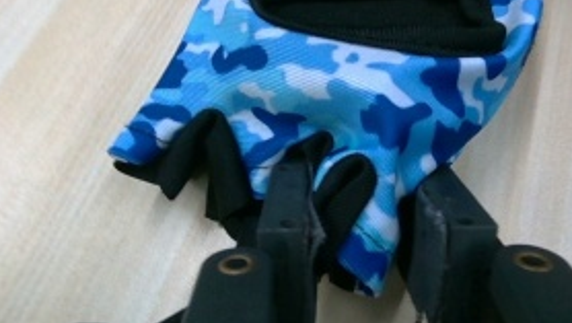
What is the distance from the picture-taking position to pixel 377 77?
0.079m

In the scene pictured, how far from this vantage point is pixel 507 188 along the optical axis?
111mm

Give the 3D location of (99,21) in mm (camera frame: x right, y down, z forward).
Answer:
(-62, -47, 154)

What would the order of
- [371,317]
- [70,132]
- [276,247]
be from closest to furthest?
1. [276,247]
2. [371,317]
3. [70,132]

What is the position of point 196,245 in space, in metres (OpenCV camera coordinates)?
(-0.023, 0.022, 0.119)

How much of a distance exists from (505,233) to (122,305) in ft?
0.322

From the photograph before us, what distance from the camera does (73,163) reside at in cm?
13.5

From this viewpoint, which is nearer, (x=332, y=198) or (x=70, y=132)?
(x=332, y=198)

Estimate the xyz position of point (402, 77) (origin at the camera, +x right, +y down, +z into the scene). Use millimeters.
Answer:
(21, -15, 79)

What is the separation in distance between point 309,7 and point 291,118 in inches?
1.01

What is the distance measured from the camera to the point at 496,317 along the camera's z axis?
0.065 m

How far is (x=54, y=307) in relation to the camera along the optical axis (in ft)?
0.391

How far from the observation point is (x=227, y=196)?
0.092 m

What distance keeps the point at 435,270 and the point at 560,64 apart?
8.5 centimetres

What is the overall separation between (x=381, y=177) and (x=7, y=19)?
0.487ft

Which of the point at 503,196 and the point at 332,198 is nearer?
the point at 332,198

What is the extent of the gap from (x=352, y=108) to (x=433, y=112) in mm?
15

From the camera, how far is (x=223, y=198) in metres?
0.093

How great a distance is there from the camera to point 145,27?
0.150m

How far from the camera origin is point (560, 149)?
0.369 ft

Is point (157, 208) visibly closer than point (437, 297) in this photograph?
No

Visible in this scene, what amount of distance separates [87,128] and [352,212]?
94mm

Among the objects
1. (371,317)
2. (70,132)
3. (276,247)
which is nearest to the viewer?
(276,247)
